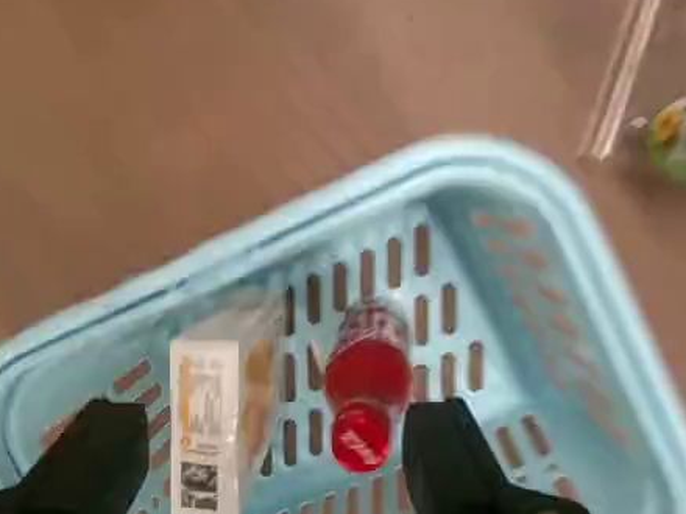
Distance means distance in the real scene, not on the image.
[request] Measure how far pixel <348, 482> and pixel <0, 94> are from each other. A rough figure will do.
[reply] 40 centimetres.
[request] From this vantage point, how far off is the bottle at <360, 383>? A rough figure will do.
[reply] 32 centimetres.
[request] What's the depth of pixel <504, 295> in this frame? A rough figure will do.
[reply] 43 centimetres.
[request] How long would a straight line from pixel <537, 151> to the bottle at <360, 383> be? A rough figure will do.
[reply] 22 centimetres.
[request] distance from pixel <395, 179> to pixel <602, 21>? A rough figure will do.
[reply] 25 centimetres.
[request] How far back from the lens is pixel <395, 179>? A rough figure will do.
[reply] 26 centimetres.
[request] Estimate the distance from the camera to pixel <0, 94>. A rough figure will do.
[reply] 45 centimetres.
